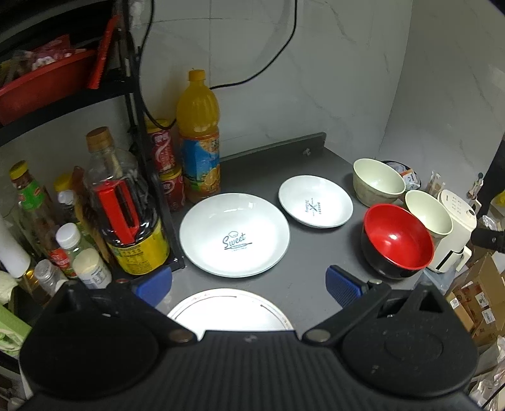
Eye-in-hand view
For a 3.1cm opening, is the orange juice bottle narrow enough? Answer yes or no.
No.
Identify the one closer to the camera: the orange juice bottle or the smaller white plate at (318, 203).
The orange juice bottle.
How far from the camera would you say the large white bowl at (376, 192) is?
48.5cm.
